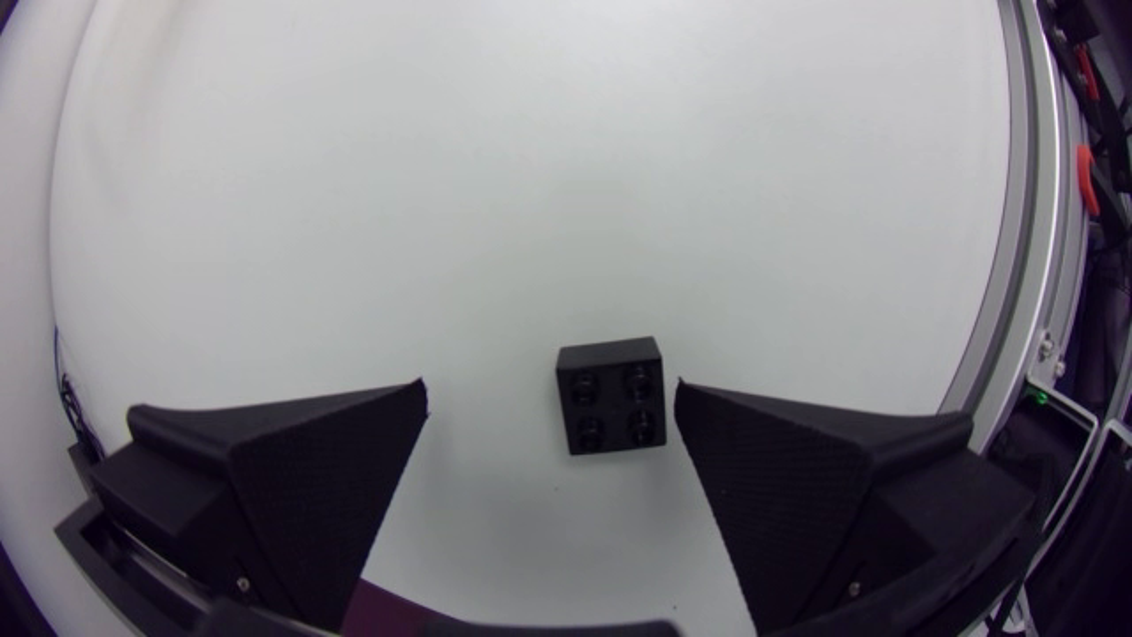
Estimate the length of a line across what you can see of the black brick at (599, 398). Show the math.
Real size ≈ 3.1 cm
Edge pixels: (561, 403), (663, 390)
Size in pixels = √((663 − 561)² + (403 − 390)²) = 103 px
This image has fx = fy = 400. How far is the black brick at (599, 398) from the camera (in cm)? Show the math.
Distance from the camera = focal length × real size / size in pixels = 400 × 3.1 / 103 = 12.0 cm
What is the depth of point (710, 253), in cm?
12.2
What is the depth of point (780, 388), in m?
0.13
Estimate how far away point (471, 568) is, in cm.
16.4
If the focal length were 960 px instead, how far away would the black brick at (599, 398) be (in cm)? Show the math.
Distance from the camera = focal length × real size / size in pixels = 960 × 3.1 / 103 = 28.9 cm
